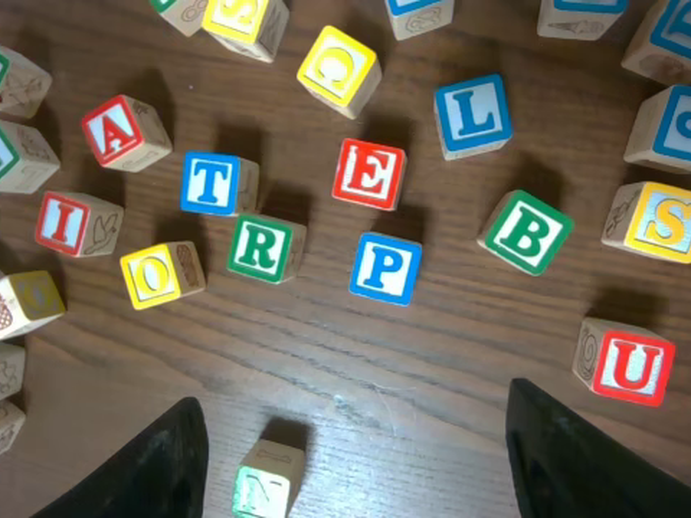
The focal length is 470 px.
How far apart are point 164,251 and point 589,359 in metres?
0.218

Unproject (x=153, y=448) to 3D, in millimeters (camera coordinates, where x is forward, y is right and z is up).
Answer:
(73, -30, -30)

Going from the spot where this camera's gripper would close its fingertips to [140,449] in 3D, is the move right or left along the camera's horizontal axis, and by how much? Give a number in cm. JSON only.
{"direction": "left", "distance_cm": 3.1}

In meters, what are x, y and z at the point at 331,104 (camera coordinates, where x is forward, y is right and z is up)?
(0.234, -0.007, 0.078)

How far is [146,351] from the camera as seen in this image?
0.931 feet

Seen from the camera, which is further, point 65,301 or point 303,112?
point 65,301

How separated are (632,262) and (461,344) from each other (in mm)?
95

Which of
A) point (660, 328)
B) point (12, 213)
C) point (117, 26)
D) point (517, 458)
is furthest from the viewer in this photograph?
point (12, 213)

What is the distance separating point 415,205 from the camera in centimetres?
25.0

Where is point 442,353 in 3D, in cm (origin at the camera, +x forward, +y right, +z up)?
(25.3, 5.3, -5.1)

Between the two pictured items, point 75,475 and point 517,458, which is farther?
point 75,475

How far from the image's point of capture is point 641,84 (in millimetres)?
227

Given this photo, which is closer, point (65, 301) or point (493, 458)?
point (493, 458)

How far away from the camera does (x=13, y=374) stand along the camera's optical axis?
0.292 meters

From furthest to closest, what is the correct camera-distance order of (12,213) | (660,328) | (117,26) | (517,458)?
(12,213)
(117,26)
(660,328)
(517,458)

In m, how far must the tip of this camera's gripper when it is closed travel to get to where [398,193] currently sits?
0.152

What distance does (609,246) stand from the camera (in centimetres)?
23.5

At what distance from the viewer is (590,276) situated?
0.779ft

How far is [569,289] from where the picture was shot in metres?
0.240

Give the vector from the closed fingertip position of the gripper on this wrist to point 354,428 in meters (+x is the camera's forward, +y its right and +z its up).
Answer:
(0.170, 0.006, -0.061)

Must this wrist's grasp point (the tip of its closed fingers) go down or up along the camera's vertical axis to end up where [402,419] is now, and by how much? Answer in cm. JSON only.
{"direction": "down", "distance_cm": 5.5}

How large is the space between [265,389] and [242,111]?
0.524 feet

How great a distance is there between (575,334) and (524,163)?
0.302ft

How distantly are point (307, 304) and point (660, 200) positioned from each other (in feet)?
0.582

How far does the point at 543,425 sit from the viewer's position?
0.077 m

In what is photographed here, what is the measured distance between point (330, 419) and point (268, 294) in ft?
0.262

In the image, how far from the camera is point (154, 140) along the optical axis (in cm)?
25.3
